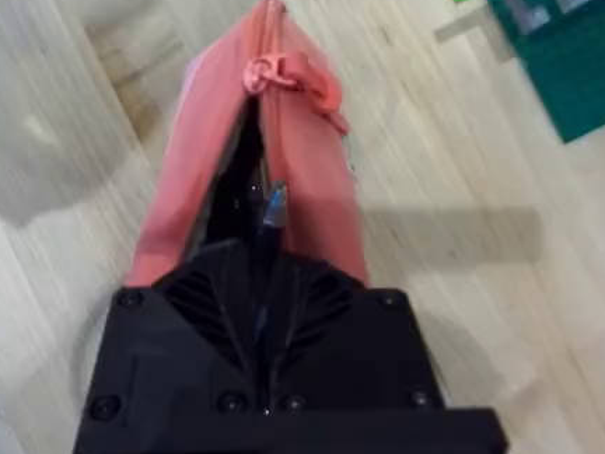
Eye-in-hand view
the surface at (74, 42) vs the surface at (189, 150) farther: The surface at (74, 42).
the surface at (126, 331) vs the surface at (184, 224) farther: The surface at (184, 224).
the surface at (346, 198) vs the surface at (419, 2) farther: The surface at (419, 2).
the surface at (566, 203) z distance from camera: 28 centimetres.
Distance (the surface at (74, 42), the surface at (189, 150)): 12 centimetres.
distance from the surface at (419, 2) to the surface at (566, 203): 13 centimetres.
